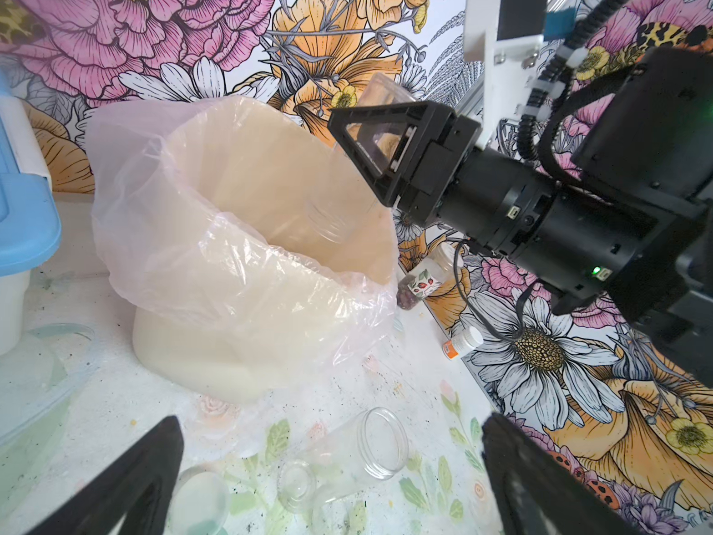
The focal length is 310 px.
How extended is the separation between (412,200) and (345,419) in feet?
1.232

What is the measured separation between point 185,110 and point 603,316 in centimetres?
79.3

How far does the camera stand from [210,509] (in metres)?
0.311

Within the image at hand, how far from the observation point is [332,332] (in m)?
0.218

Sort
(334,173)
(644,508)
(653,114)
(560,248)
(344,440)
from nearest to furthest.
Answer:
(653,114), (560,248), (344,440), (334,173), (644,508)

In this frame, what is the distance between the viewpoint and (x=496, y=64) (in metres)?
0.198

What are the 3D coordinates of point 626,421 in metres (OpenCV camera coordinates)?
(0.531, 0.284, 0.649)

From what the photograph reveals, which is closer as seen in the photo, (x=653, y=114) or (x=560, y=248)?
(x=653, y=114)

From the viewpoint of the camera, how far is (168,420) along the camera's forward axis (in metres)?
0.088

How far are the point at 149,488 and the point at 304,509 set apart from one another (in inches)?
14.17

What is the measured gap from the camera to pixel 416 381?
2.035 feet

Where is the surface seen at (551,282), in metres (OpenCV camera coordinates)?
(0.131, 0.010, 0.217)

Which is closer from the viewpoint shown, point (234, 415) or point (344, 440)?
point (344, 440)

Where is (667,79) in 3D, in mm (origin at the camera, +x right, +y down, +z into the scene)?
(148, -84, 154)

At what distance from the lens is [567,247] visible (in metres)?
0.198

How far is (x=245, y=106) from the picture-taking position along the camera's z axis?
31.6cm

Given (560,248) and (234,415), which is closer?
(560,248)

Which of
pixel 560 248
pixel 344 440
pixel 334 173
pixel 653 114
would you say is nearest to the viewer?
pixel 653 114

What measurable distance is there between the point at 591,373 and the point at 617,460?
0.164 metres

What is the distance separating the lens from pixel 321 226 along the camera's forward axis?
411 mm

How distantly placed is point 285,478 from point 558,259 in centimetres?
36.7

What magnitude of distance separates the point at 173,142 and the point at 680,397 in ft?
2.848

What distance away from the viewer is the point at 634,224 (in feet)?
0.633
